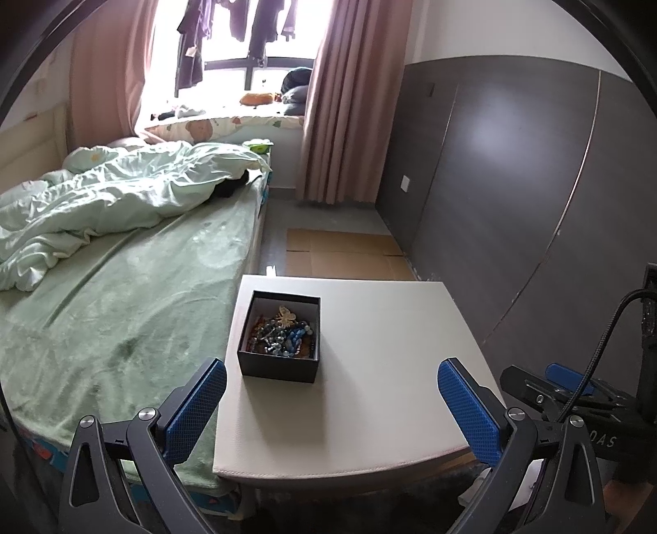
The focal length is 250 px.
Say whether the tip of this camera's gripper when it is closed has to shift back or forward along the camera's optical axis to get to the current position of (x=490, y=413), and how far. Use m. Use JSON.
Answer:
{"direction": "back", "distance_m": 0.064}

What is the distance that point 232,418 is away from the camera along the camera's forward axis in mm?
266

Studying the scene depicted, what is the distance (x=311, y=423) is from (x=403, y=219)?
1.349 m

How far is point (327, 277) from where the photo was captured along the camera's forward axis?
3.905 feet

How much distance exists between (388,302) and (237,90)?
2563 mm

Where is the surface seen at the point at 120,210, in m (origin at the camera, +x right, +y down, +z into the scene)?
(-0.582, -0.208, 0.500)

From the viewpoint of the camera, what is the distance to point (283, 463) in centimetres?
23.3

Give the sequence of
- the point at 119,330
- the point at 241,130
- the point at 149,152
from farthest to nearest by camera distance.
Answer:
1. the point at 241,130
2. the point at 149,152
3. the point at 119,330

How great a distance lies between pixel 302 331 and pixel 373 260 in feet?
3.429

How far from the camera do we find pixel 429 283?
1.735 ft

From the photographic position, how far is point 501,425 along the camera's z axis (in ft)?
0.195

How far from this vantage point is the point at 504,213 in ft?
2.216

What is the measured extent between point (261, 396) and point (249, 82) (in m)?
2.690

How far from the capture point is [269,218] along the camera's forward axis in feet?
5.094

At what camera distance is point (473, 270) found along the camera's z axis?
0.850m

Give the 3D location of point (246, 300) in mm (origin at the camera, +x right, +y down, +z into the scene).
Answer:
(-146, 25, 421)

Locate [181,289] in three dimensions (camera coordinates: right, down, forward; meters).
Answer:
(-0.277, 0.007, 0.413)

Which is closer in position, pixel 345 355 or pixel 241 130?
pixel 345 355

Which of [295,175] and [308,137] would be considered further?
[295,175]

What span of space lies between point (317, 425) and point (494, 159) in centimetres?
94.8

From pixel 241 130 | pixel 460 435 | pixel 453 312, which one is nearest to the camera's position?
pixel 460 435

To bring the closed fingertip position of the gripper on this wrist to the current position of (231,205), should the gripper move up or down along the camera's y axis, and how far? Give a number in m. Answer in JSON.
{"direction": "up", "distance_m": 0.277}

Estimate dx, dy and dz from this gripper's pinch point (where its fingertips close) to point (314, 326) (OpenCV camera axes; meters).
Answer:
(-0.025, 0.029, 0.258)

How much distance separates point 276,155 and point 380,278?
1.103 m

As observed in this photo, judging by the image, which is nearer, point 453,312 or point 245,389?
point 245,389

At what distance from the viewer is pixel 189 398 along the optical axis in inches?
2.97

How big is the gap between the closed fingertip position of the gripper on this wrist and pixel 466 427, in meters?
0.078
